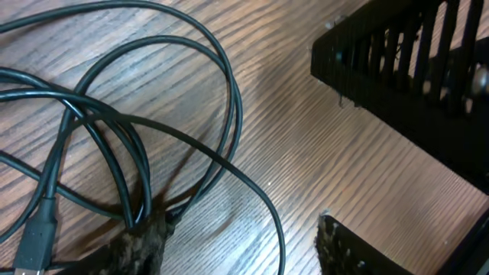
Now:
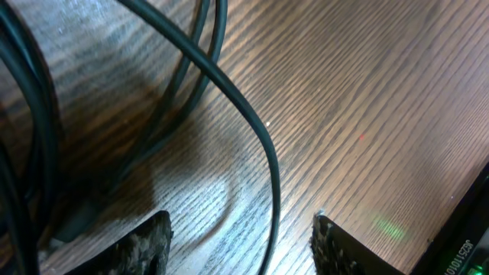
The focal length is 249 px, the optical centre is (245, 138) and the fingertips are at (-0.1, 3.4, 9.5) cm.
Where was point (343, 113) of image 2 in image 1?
[327, 174]
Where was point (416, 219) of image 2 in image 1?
[406, 261]
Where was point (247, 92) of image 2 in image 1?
[255, 165]
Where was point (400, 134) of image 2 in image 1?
[381, 188]
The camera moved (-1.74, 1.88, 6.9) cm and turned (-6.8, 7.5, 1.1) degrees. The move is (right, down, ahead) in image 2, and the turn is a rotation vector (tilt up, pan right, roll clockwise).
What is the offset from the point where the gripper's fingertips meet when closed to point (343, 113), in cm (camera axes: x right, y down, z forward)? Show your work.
In image 1: (327, 174)
Lens distortion: small
With the camera's turn undone = (327, 174) rotated by (6.8, -7.5, -1.1) degrees = (292, 142)
Disparity in x = 292 - 343 = -51 px
Pixels from centre = 292 - 245 = 47 px
Depth = (focal length * move right - pixels from centre * move ahead) / disparity = (249 * (-1.74) - 47 * 6.9) / (-51) = (-433.26 - 324.3) / (-51) = -757.56 / (-51) = 14.9 cm
Right of the camera = (x - centre x) * depth / focal length = (343 - 245) * 14.9 / 249 = 5.9 cm
Down from the camera = (y - centre y) * depth / focal length = (113 - 138) * 14.9 / 249 = -1.5 cm
From the fingertips = (right, down, depth) - fingertips = (5.9, -1.5, 14.9) - (-0.1, 3.4, 9.5) = (6.0, -4.9, 5.4) cm
Would closing now pinch that exact spot? no
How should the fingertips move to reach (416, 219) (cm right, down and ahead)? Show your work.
In image 1: (406, 261)
Lens distortion: small
With the camera's turn undone = (406, 261) rotated by (6.8, -7.5, -1.1) degrees = (359, 217)
Disparity in x = 359 - 416 = -57 px
Pixels from centre = 359 - 245 = 114 px
Depth = (focal length * move right - pixels from centre * move ahead) / disparity = (249 * (-1.74) - 114 * 6.9) / (-57) = (-433.26 - 786.6) / (-57) = -1219.86 / (-57) = 21.4 cm
Right of the camera ≈ 14.9 cm
Down from the camera ≈ 7.1 cm
From the fingertips = (right, down, depth) - fingertips = (14.9, 7.1, 21.4) - (-0.1, 3.4, 9.5) = (15.0, 3.7, 11.9) cm
Would closing now pinch that exact spot? no
